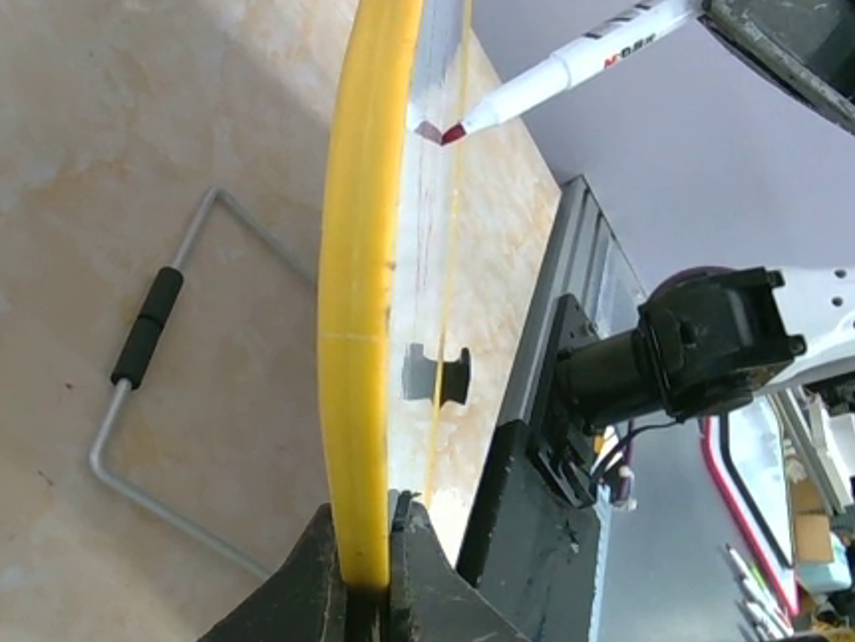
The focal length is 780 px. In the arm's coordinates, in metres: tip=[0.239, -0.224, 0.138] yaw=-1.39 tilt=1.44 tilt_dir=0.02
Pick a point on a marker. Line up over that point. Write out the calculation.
Marker: at (659, 14)
Spot straight below the gripper: (49, 625)
Error right in the image: about 0.032 m
Error up in the image: about 0.126 m
Image right, in the arm's axes = (cos(yaw), sin(yaw)) = (cos(-1.39), sin(-1.39)) = (0.180, -0.984)
Image up, in the arm's axes = (-sin(yaw), cos(yaw)) = (0.984, 0.180)
Move = error right * image right + error up * image up = 0.032 * (0.180, -0.984) + 0.126 * (0.984, 0.180) = (0.130, -0.009) m
New position = tip + move = (0.239, -0.224) + (0.130, -0.009) = (0.369, -0.233) m
Length of the move = sqrt(0.130^2 + (-0.009)^2) = 0.130 m
Lined up to begin with (within 0.02 m)? 0.130 >= 0.02, so no
